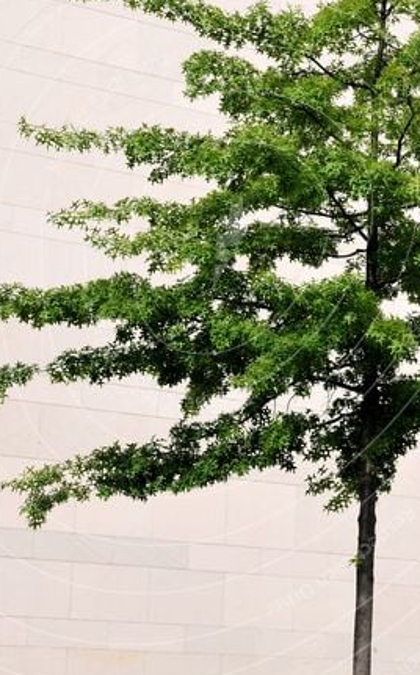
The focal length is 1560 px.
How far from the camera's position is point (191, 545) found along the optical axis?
18.1 meters

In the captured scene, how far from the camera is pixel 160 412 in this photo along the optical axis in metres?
18.2

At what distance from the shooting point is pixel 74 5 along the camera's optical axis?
18.0 metres

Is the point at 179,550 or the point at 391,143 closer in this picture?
the point at 391,143

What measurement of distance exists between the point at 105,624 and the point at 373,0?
339 inches

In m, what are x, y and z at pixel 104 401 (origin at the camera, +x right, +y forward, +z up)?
(-1.20, 17.75, -0.73)

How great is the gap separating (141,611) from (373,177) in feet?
28.0

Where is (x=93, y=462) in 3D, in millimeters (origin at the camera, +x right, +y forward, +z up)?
(-862, 11542, -925)

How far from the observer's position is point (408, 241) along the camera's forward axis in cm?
1097

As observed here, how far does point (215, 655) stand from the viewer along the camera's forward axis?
18122mm

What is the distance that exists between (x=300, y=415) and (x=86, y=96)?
26.6 ft

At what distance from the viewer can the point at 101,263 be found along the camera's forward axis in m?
17.9

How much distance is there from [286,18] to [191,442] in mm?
3174

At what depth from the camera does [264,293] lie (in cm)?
1054

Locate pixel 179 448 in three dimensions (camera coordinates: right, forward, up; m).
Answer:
(-0.22, 11.44, -0.82)

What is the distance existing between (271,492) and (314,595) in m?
1.35

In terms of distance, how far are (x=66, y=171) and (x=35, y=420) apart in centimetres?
289

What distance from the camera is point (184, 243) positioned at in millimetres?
10737

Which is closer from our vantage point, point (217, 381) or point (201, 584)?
point (217, 381)

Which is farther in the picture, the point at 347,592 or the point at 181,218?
the point at 347,592

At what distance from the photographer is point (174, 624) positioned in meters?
17.9
